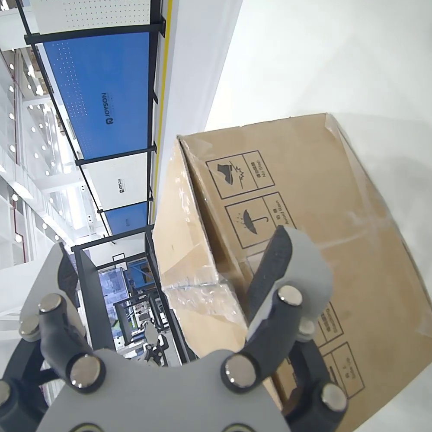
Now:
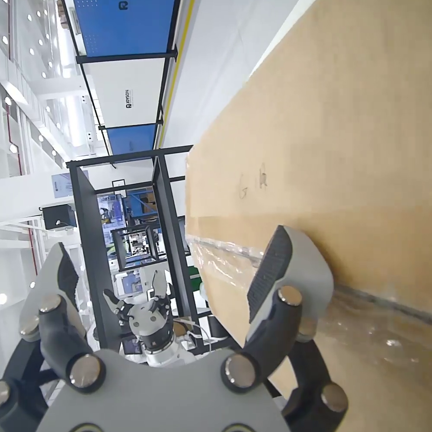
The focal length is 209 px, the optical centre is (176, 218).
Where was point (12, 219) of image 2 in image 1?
[14, 307]
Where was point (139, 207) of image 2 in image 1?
[141, 277]
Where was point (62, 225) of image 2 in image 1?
hidden
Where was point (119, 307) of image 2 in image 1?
hidden
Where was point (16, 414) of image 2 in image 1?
on the gripper
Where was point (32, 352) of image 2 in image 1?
on the gripper
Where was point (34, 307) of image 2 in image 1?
on the gripper
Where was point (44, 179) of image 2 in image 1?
hidden
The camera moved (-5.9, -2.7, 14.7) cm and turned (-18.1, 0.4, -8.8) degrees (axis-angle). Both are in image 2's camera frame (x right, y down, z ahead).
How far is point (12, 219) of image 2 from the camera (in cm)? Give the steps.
Same point in image 1: (14, 307)
Lens distortion: too large to triangulate
Estimated depth ≈ 333.3 cm
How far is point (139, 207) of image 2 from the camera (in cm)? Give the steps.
Same point in image 1: (141, 277)
Lens distortion: small
Corrected for the turn = (141, 277) rotated by (18.1, -0.4, 8.8) degrees = (137, 204)
Disparity in y = 204 − 207 = -3 px, too small to triangulate
Estimated depth ≈ 310.3 cm
